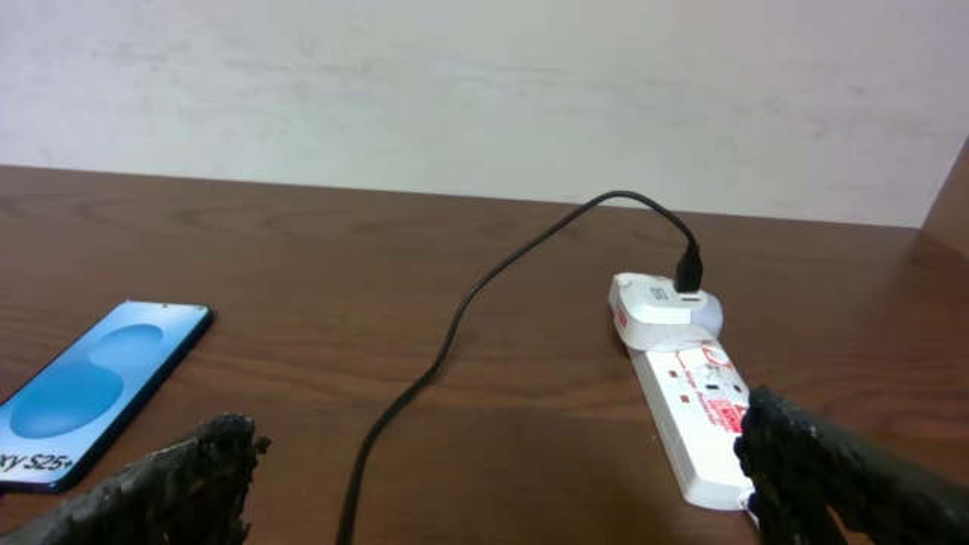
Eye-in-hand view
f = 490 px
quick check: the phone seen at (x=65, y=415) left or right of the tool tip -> left
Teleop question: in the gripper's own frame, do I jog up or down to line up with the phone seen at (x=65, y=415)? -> down
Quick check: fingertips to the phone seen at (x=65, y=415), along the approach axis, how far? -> 5.8 in
